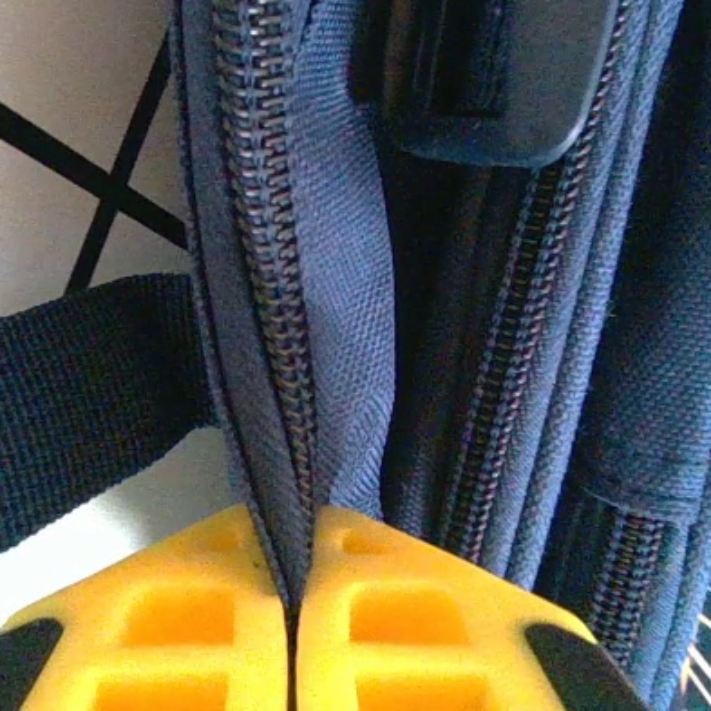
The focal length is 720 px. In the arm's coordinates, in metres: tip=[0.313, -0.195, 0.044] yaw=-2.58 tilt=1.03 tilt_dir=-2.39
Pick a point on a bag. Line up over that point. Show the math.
Bag: at (502, 87)
Going straight down, the gripper lands at: (104, 467)
Offset right in the image: about 0.014 m
Offset up in the image: about 0.058 m
Image right, in the arm's axes = (cos(yaw), sin(yaw)) = (cos(-2.58), sin(-2.58)) = (-0.846, -0.533)
Image up, in the arm's axes = (-sin(yaw), cos(yaw)) = (0.533, -0.846)
Move = offset right * image right + offset up * image up = 0.014 * (-0.846, -0.533) + 0.058 * (0.533, -0.846) = (0.019, -0.057) m
New position = tip + move = (0.313, -0.195) + (0.019, -0.057) = (0.332, -0.252) m
Length of the move = sqrt(0.019^2 + (-0.057)^2) = 0.060 m
Already lined up (within 0.02 m)? 0.060 >= 0.02, so no
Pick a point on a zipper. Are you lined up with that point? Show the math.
Zipper: at (530, 272)
Going straight down, the gripper lands at: (104, 467)
Offset right in the image: about 0.019 m
Offset up in the image: about 0.035 m
Image right, in the arm's axes = (cos(yaw), sin(yaw)) = (cos(-2.58), sin(-2.58)) = (-0.846, -0.533)
Image up, in the arm's axes = (-sin(yaw), cos(yaw)) = (0.533, -0.846)
Move = offset right * image right + offset up * image up = 0.019 * (-0.846, -0.533) + 0.035 * (0.533, -0.846) = (0.003, -0.040) m
New position = tip + move = (0.313, -0.195) + (0.003, -0.040) = (0.316, -0.235) m
Length of the move = sqrt(0.003^2 + (-0.040)^2) = 0.040 m
Lined up (within 0.02 m)? 0.040 >= 0.02, so no
